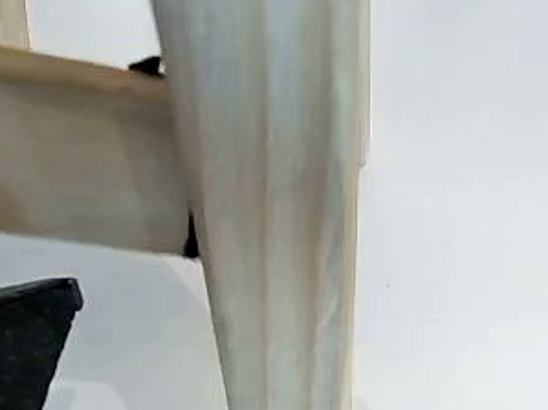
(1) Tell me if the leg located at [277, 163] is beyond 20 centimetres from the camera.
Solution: No.
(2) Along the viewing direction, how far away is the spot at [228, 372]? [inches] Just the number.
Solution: 3.5
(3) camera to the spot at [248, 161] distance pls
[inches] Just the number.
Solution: 2.7
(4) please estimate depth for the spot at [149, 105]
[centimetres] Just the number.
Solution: 6.5
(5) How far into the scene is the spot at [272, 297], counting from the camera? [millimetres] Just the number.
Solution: 80
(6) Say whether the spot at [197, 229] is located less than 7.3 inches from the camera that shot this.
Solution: Yes.
